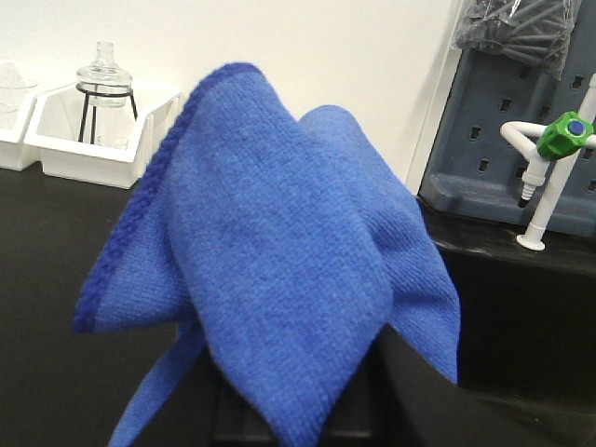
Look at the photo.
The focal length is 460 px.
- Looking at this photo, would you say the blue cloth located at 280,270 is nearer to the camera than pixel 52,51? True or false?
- true
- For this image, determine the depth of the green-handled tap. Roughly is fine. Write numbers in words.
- four hundred ninety-seven millimetres
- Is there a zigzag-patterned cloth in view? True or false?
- false
